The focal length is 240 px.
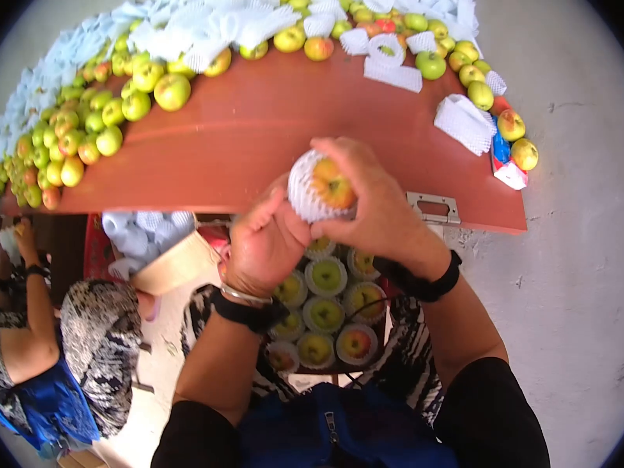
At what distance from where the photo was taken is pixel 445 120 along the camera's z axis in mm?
356

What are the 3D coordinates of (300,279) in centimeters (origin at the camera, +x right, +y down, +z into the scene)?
(-2.3, 9.1, 47.0)

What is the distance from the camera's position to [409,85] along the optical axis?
0.389 metres

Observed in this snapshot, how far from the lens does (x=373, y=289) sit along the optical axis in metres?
0.466

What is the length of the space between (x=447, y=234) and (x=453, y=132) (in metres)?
0.489

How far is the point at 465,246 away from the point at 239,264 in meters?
0.702

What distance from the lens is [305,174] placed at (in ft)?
0.732

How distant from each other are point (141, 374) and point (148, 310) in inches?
12.37

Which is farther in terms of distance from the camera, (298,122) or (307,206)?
(298,122)

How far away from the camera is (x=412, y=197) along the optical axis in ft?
1.170

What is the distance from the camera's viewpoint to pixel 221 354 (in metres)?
0.224

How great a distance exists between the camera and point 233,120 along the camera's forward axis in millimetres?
408

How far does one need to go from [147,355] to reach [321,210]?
0.891 metres

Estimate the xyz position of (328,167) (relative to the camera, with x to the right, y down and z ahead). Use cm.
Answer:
(1.6, -6.4, 22.6)

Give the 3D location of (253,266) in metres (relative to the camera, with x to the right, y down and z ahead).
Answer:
(-0.057, 0.031, 0.228)

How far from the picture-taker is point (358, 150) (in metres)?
0.218

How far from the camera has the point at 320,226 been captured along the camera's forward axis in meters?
0.234

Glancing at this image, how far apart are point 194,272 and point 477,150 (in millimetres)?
740

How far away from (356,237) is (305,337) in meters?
0.319
